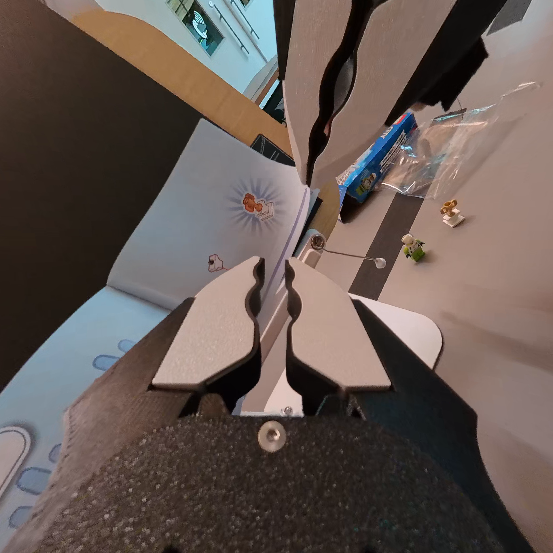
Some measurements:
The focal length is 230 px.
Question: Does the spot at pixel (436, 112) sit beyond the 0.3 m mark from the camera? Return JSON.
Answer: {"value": true}

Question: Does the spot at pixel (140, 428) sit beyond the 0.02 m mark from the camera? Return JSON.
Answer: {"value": true}

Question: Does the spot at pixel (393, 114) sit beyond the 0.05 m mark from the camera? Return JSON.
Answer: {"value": true}

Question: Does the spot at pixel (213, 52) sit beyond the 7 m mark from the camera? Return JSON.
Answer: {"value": false}

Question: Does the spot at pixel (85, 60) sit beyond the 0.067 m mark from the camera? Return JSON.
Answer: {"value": true}

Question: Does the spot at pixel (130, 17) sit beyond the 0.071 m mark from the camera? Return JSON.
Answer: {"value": true}

